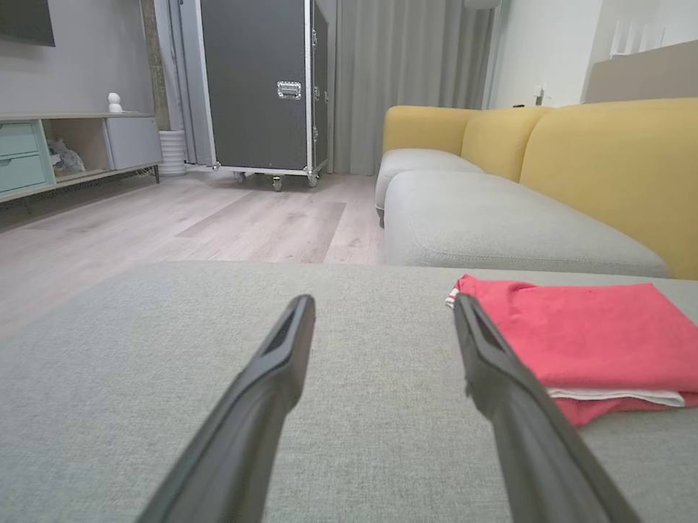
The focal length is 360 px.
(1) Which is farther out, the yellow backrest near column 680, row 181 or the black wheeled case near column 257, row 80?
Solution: As for the yellow backrest near column 680, row 181 and the black wheeled case near column 257, row 80, the farther away is the black wheeled case.
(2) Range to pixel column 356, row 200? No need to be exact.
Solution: The distance from the camera to pixel column 356, row 200 comes out to 254 cm.
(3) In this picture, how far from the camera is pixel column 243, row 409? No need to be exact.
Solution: In camera coordinates, pixel column 243, row 409 has a depth of 7 cm.
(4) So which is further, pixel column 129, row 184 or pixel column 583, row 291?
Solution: Of pixel column 129, row 184 and pixel column 583, row 291, the camera is farther from pixel column 129, row 184.
